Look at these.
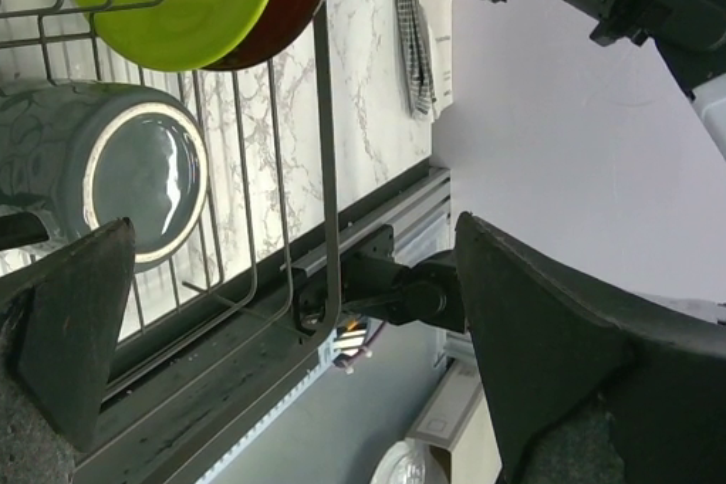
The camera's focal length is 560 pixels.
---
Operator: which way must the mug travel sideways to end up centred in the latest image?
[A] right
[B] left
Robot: [A]
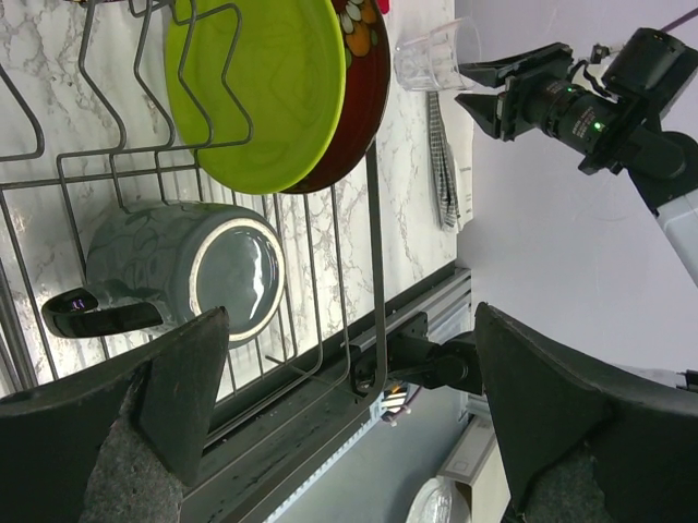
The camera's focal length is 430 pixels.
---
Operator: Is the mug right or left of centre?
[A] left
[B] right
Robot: [A]
